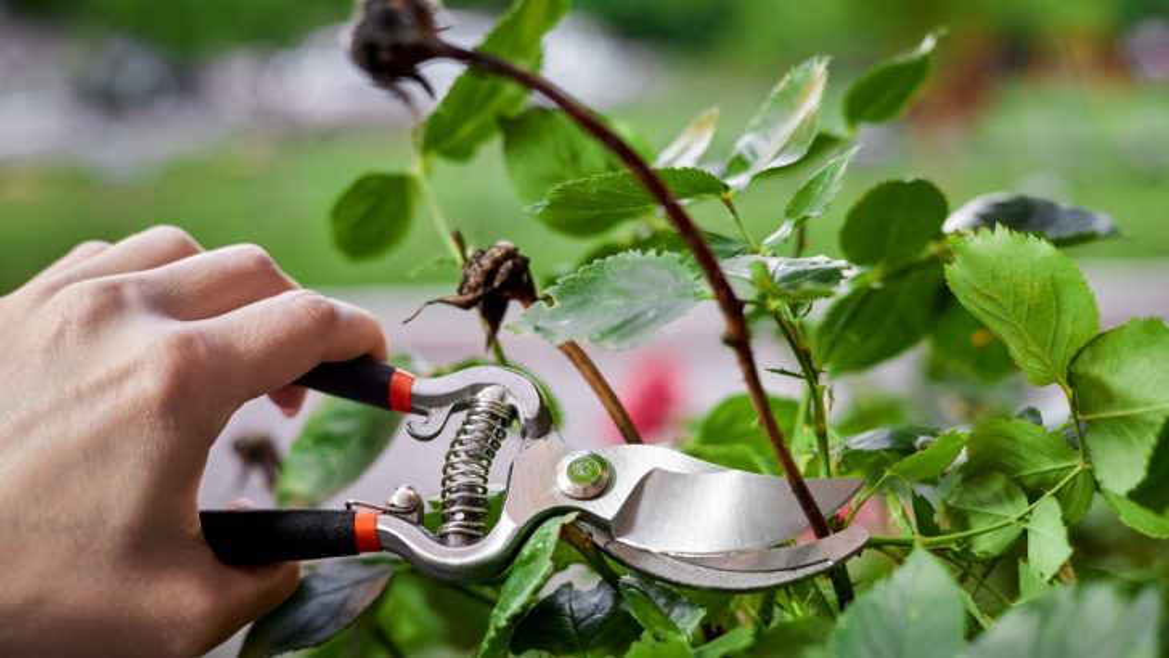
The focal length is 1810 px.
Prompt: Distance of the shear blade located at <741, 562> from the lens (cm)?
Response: 39.9 centimeters.

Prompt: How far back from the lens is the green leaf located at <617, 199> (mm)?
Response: 404 millimeters.

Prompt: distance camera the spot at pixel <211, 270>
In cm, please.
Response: 45.6 centimeters.

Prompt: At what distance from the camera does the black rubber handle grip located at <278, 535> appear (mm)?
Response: 432 millimeters.

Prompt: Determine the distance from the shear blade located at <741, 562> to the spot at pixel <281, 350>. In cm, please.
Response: 12.0 centimeters.

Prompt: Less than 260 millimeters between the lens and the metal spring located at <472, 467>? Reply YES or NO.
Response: NO.

